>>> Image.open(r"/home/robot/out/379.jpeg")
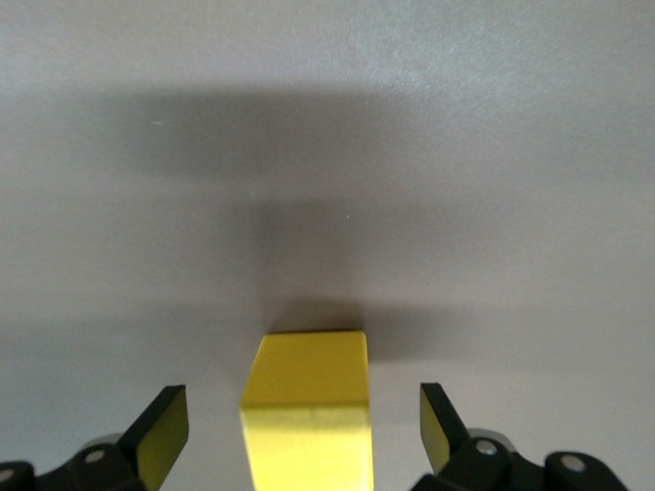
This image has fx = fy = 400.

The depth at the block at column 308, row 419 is 0.141 meters.
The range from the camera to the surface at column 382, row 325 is 0.189 meters.
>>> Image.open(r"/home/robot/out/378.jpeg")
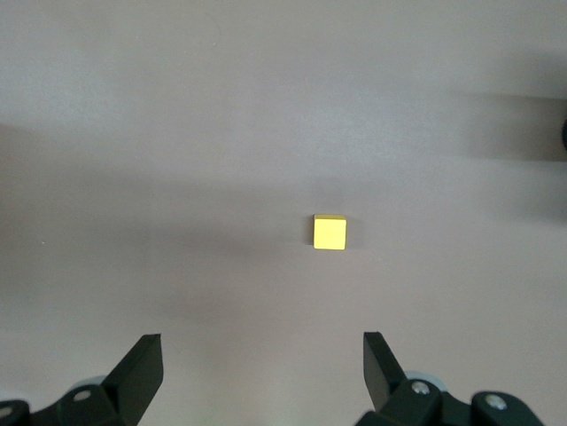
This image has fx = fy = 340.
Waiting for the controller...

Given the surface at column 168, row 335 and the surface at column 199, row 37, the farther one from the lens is the surface at column 168, row 335.
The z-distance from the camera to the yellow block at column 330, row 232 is 0.553 meters.
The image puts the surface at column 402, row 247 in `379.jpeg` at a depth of 0.174 meters.
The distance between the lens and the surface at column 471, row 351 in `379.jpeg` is 0.192 meters.
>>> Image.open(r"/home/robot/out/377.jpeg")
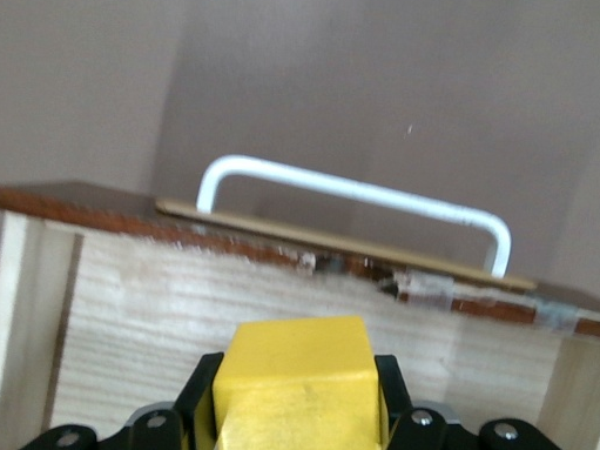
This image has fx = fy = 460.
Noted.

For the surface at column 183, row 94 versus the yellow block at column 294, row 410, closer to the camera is the yellow block at column 294, row 410.
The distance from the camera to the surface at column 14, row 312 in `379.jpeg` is 0.193 meters.
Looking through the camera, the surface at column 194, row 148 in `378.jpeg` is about 0.585 meters away.
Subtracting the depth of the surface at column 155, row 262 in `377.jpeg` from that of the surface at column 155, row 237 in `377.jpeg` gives -0.068 meters.
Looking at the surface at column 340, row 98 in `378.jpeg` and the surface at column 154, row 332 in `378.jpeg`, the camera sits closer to the surface at column 340, row 98 in `378.jpeg`.
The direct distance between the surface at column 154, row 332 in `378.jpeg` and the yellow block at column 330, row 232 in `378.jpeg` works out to 0.387 meters.
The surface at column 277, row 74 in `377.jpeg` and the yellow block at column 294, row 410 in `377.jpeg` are 0.285 meters apart.
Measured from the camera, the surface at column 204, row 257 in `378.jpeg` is 0.618 meters away.
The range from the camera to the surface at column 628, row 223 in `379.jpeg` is 0.167 meters.
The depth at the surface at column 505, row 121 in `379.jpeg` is 0.155 meters.
